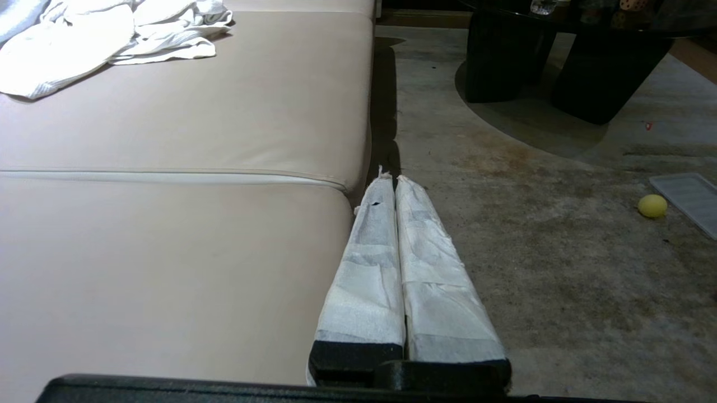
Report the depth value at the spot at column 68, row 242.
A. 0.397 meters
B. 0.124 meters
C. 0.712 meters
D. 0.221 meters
A.
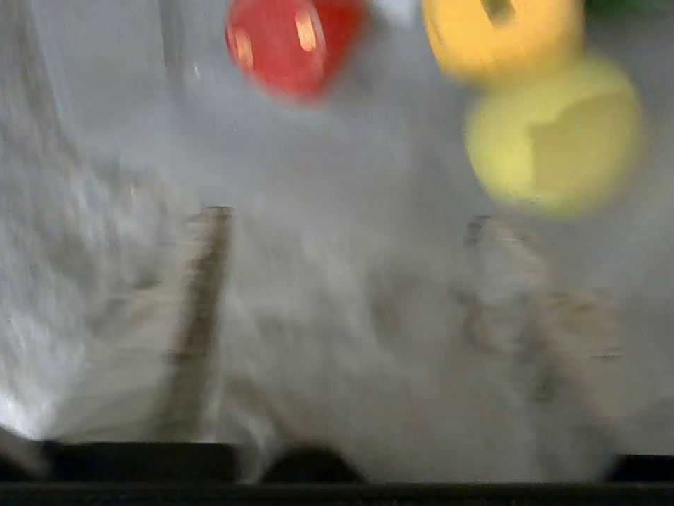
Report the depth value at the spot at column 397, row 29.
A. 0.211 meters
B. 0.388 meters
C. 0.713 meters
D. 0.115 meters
A.
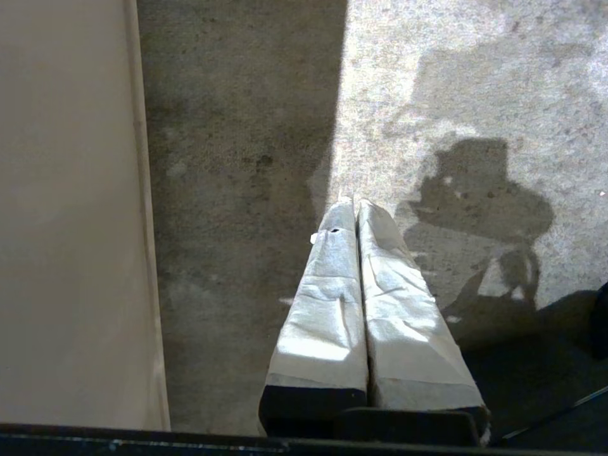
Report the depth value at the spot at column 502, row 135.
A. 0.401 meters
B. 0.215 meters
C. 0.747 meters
A.
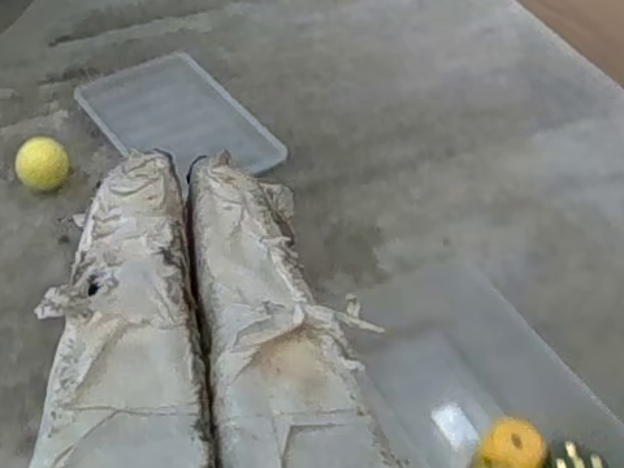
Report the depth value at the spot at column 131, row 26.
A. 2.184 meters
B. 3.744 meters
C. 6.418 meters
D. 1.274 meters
D.
